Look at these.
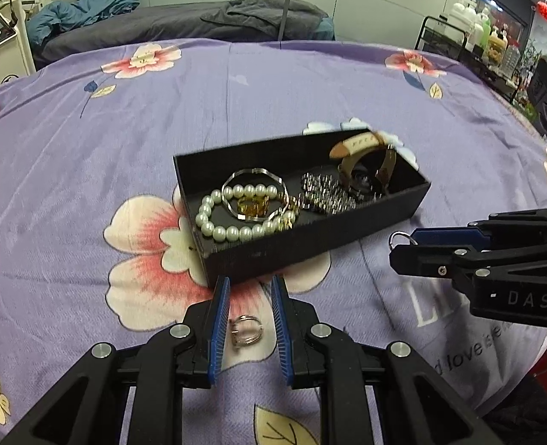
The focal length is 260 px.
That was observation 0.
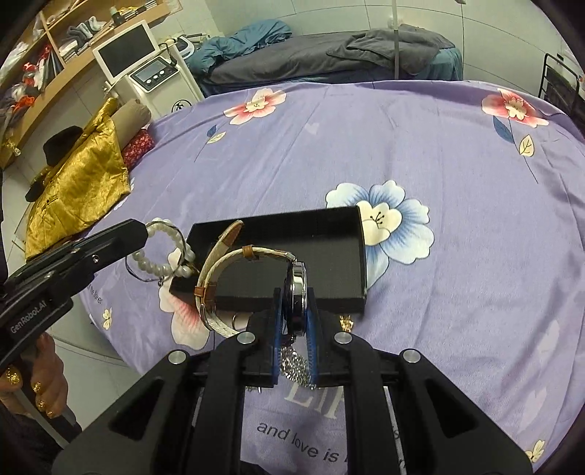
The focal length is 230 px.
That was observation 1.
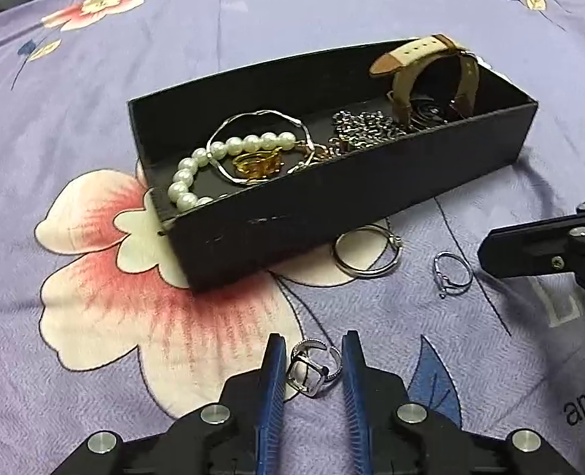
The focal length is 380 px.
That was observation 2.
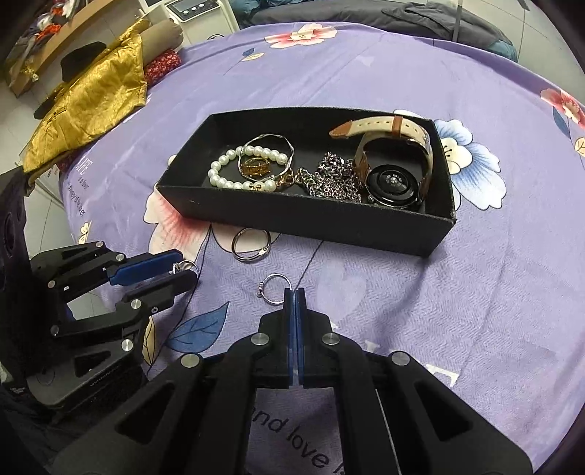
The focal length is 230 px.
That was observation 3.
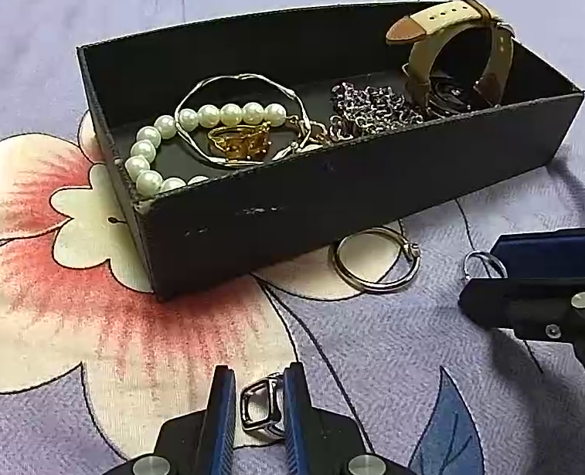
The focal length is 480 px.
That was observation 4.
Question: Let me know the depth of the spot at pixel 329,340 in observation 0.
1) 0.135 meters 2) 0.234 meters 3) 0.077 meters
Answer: 3)

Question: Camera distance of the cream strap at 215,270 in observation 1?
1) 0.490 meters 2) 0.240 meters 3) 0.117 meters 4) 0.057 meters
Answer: 3)

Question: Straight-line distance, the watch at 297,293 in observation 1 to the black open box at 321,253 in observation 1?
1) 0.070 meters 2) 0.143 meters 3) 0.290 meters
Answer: 2)

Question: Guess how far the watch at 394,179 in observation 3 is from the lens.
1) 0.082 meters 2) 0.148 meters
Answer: 2)

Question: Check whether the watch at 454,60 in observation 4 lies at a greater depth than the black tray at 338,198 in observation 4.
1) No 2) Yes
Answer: 2)

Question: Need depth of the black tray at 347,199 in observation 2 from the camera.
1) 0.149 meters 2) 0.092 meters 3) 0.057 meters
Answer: 1)

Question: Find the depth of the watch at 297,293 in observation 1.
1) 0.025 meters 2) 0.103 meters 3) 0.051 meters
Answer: 2)

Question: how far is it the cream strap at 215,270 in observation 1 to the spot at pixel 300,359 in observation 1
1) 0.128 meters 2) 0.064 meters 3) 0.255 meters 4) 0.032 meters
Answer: 1)

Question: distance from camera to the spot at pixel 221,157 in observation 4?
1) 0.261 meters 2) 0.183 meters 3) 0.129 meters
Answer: 2)

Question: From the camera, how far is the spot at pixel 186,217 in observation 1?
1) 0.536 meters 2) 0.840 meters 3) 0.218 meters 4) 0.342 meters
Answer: 4)

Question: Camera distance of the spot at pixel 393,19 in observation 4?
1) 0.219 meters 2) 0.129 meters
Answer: 1)

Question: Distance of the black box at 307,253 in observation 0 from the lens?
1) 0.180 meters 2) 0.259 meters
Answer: 1)

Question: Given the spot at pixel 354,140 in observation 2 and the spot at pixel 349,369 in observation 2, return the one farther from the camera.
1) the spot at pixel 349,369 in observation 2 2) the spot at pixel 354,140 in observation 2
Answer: 2)

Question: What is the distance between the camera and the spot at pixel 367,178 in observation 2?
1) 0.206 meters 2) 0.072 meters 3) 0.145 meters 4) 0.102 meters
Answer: 3)

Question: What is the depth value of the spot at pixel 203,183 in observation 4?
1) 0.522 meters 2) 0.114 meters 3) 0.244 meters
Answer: 2)

